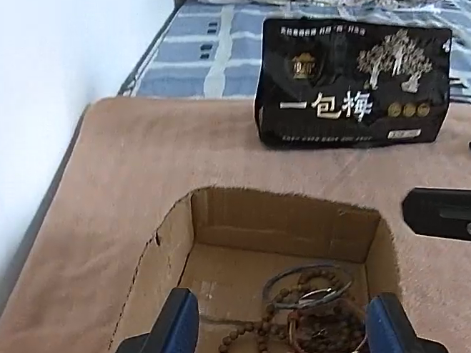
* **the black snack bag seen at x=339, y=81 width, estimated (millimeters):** 145
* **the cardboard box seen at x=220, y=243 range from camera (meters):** 0.376
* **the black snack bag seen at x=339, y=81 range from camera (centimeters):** 48.4
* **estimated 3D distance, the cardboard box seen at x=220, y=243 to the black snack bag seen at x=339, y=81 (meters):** 0.232
